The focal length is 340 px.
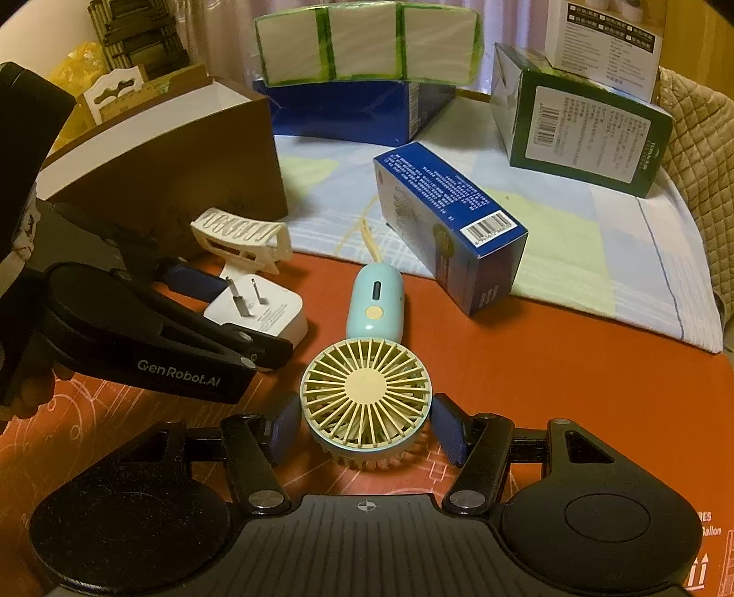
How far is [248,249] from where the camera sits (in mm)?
224

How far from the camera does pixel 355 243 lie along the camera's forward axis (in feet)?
0.884

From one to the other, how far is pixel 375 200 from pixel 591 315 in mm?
212

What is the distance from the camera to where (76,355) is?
0.078 meters

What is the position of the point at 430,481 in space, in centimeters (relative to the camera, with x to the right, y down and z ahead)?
(3.3, 8.3, 15.9)

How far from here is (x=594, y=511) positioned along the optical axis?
46 mm

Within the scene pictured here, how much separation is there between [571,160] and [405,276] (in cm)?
26.8

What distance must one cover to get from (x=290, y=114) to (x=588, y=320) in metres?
0.421

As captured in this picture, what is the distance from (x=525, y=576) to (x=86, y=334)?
0.124m

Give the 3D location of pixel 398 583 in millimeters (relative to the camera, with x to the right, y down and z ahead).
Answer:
(5, 38, 38)

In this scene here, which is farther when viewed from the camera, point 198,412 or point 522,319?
point 522,319

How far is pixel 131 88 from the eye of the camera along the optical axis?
973 millimetres

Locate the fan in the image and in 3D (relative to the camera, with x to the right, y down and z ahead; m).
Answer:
(365, 396), at (-0.001, 0.032, 0.139)

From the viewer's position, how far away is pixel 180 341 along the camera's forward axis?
0.112 m

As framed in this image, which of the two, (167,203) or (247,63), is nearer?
(167,203)

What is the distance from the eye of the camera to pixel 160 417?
0.602 ft

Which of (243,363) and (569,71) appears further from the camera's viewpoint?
(569,71)

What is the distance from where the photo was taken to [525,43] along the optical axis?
896mm
